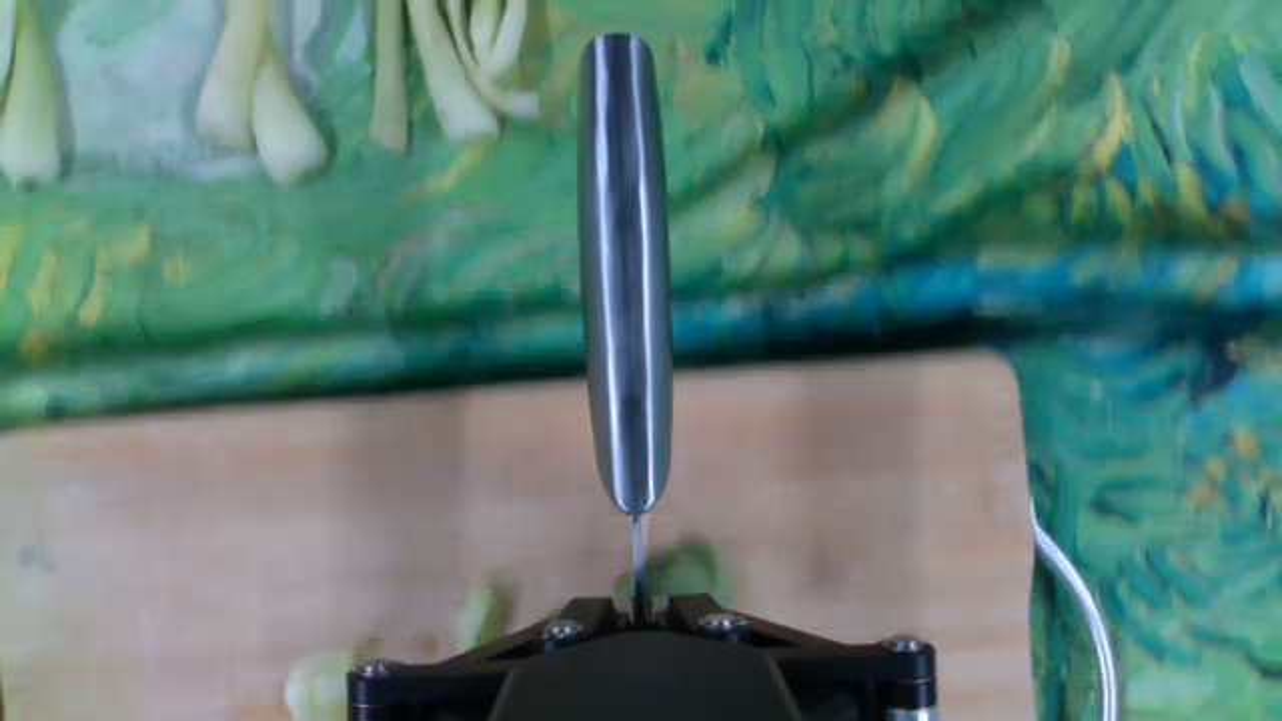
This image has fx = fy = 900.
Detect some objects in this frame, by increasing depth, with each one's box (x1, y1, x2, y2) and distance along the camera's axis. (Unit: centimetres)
1. wooden cutting board: [0, 352, 1034, 721]; 29.1 cm
2. chopped green vegetable piece: [457, 583, 515, 653]; 29.2 cm
3. chopped green vegetable piece: [613, 539, 735, 607]; 29.7 cm

